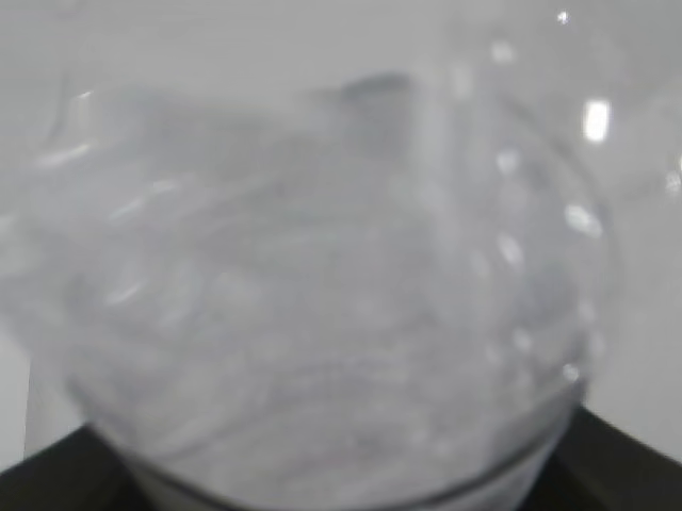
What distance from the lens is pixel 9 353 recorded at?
1.276ft

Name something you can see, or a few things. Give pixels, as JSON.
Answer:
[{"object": "bottle", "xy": [320, 298]}]

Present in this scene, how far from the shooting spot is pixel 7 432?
37.1 cm

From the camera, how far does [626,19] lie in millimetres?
323

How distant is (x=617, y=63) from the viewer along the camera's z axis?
322 mm

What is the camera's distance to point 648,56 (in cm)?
31.7
